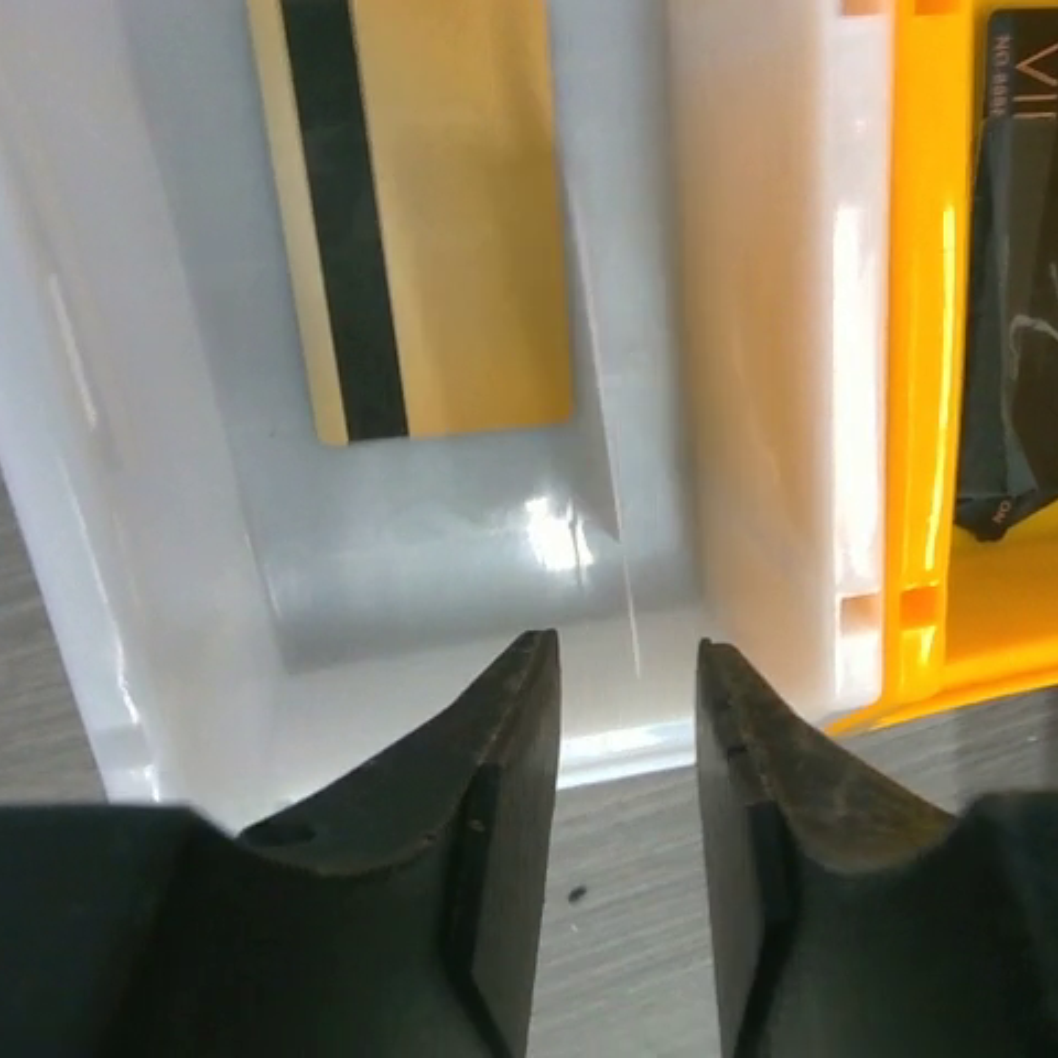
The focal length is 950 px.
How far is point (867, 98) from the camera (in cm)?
12.3
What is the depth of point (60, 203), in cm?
12.4
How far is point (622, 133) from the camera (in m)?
0.192
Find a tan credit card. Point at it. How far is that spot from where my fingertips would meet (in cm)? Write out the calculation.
Where the fingertips would meet: at (618, 649), depth ~ 14.9 cm
Tan credit card: at (408, 100), depth ~ 17.9 cm
Forward = object depth - fingertip depth = 17.9 - 14.9 = 3.0 cm
Right of the fingertips ~ -4.0 cm
Down from the fingertips ~ -10.0 cm
Total distance = sqrt(forward**2 + right**2 + down**2) = sqrt(3.0**2 + (-4.0)**2 + (-10.0)**2) = 11.2 cm
